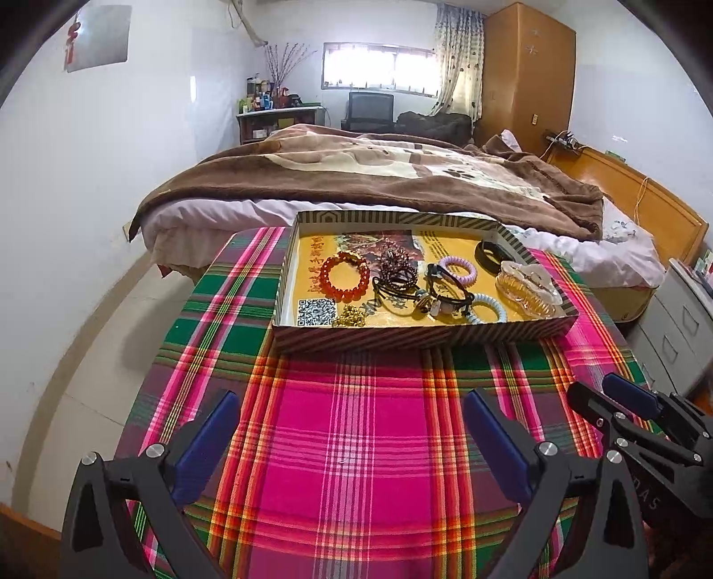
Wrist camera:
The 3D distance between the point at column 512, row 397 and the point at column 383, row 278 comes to 18.3 cm.
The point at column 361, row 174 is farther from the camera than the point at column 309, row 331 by 57.6 cm.
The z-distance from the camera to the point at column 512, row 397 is 20.2 cm.
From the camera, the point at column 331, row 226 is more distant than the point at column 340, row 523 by 25.6 cm.
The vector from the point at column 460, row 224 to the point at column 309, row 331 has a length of 32.0 cm.
